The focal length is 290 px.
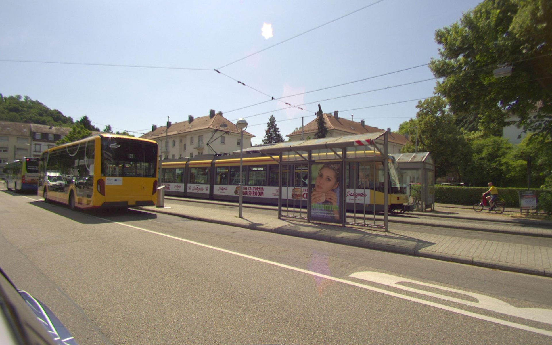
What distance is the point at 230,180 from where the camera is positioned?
19306 millimetres

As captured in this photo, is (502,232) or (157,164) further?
(157,164)

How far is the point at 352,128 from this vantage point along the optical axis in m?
56.4

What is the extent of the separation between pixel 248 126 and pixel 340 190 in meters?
4.53

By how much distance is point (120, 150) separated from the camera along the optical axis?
11478 millimetres

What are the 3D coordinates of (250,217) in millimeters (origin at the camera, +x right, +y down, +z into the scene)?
(-832, 1776, 11388)

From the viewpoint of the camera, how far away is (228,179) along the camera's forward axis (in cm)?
1942

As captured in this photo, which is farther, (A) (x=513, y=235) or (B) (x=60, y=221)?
(B) (x=60, y=221)

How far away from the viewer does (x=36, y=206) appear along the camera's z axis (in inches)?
621

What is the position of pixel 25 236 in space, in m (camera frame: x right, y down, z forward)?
(-6.52, 1.68, 7.61)

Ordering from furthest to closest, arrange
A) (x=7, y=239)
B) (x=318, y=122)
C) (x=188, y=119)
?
(x=188, y=119) > (x=318, y=122) > (x=7, y=239)

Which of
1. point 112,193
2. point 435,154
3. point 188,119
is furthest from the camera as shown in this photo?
point 188,119

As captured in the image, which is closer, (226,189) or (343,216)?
(343,216)

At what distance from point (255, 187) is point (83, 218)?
9.03 m

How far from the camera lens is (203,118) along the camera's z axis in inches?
2342

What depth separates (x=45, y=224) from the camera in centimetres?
969

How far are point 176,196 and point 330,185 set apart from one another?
1778 cm

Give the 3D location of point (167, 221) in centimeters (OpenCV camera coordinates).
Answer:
(-405, 187, 1113)

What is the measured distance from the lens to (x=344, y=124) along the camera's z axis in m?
56.5

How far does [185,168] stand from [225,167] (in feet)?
17.1

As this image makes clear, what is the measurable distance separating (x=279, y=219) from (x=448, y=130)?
1528 inches

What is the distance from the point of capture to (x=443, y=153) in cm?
3985

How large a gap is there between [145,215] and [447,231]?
1162 centimetres
